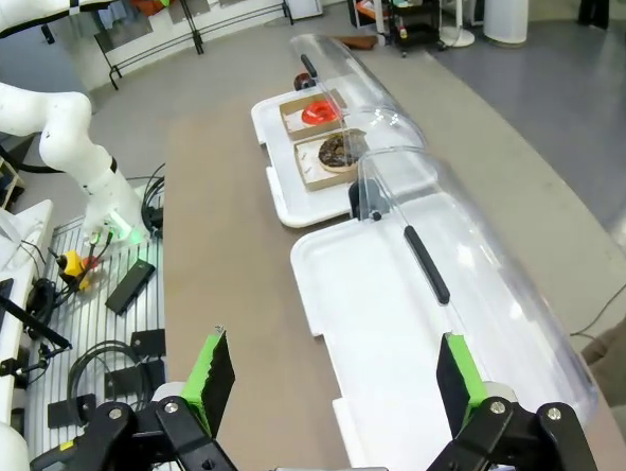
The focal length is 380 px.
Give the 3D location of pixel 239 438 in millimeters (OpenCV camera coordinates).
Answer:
(-102, 280, 474)

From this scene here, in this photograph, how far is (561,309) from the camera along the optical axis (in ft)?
4.009

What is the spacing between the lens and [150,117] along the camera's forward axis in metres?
2.972

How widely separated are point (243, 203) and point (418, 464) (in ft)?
1.858

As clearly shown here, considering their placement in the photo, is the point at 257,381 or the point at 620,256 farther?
the point at 620,256

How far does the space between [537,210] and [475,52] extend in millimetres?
1655

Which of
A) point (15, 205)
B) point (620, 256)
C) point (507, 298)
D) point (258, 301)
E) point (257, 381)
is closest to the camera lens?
point (507, 298)

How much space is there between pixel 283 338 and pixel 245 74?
9.847 feet

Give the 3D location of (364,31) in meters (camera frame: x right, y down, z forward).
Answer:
(0.488, -1.936, 3.275)

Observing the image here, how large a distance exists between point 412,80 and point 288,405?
2373 mm

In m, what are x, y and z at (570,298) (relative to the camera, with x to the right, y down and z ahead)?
(0.996, 0.242, 1.240)

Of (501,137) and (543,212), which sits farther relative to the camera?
(501,137)

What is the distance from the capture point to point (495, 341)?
0.319m

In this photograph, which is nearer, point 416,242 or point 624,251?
point 416,242

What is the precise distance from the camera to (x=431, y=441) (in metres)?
0.417

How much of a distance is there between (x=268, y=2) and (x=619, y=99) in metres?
3.709

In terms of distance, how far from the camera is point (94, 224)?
0.918 metres

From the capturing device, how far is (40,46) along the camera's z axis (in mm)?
2729

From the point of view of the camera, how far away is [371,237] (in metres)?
0.638

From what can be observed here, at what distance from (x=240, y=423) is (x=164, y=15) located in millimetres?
4387

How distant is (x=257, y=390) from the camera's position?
0.515m

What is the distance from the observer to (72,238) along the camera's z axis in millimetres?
1046

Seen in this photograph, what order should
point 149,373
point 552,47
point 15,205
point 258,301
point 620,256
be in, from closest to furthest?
1. point 258,301
2. point 149,373
3. point 620,256
4. point 552,47
5. point 15,205
